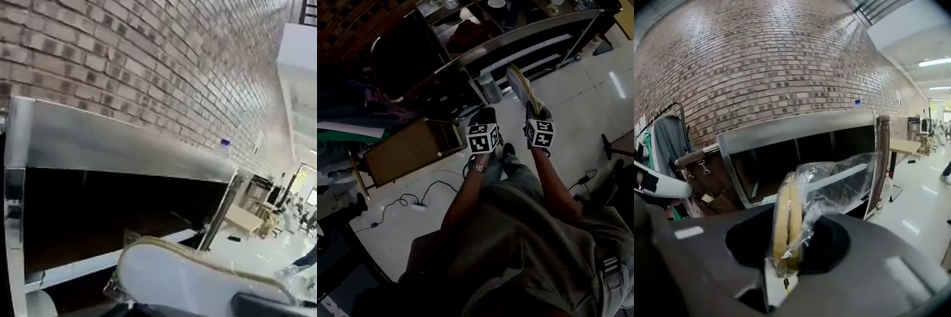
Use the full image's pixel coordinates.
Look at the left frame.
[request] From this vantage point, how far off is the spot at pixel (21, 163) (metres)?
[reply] I'd say 0.190 m.
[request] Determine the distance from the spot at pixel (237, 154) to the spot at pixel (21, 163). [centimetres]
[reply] 241.3 cm
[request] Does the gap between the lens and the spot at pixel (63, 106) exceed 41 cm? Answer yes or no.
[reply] no
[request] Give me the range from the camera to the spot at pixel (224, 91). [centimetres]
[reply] 160.7 cm or so.
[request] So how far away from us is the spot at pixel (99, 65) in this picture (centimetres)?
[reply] 77.8 cm.
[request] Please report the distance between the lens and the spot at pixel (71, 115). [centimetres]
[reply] I'd estimate 22.3 cm.
